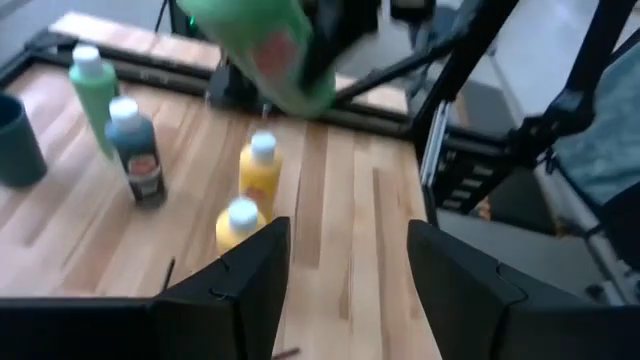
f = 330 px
1. To tow the green bottle at pixel (92, 73) over to the white cap at pixel (243, 208), which way should the robot drag it, right or left?
Right.
2. To move the green bottle at pixel (92, 73) onto the spot of the white cap at pixel (243, 208) by the shortest path, which way does it go in the image, right or left?
Right.
3. Reading the image from its top edge downward, does the green bottle at pixel (92, 73) come before the white cap at pixel (243, 208)?
Yes.
